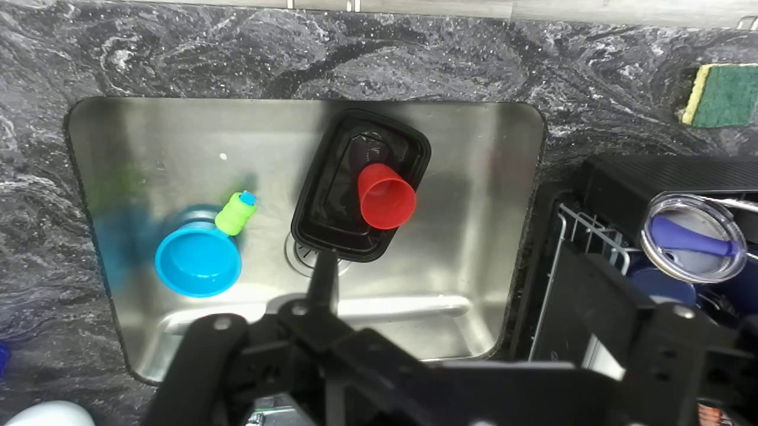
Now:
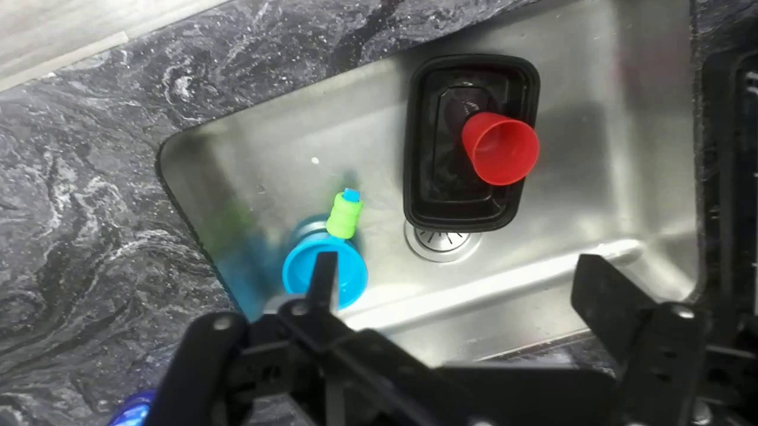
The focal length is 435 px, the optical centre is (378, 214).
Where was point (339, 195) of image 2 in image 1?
[236, 194]
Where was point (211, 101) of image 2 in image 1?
[146, 80]
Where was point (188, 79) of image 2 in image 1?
[129, 54]
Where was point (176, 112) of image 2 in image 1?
[106, 78]
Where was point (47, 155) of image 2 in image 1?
out of view
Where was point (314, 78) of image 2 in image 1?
[249, 95]
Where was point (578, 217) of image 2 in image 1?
[430, 268]
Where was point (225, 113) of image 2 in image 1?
[156, 95]
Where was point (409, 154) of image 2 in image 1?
[310, 178]
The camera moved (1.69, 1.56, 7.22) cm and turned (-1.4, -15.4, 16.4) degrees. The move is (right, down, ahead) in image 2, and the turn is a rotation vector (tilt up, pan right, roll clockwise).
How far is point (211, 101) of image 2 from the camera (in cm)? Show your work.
Same point in image 1: (146, 80)
Lens distortion: small
Corrected for the turn = (146, 80) rotated by (1.4, 15.4, -16.4) degrees = (252, 132)
Shift in x = 252 - 211 = 41 px
Pixels from centre = 252 - 378 = -126 px
Depth = (focal length * move right - pixels from centre * move ahead) / shift = (435 * 1.69 - (-126) * 7.22) / 41 = (735.15 - (-909.72)) / 41 = 1644.87 / 41 = 40.1 cm
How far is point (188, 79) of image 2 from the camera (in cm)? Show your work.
Same point in image 1: (129, 54)
Lens distortion: small
Corrected for the turn = (129, 54) rotated by (1.4, 15.4, -16.4) degrees = (233, 114)
Shift in x = 233 - 188 = 45 px
Pixels from centre = 233 - 378 = -145 px
Depth = (focal length * move right - pixels from centre * move ahead) / shift = (435 * 1.69 - (-145) * 7.22) / 45 = (735.15 - (-1046.9)) / 45 = 1782.05 / 45 = 39.6 cm
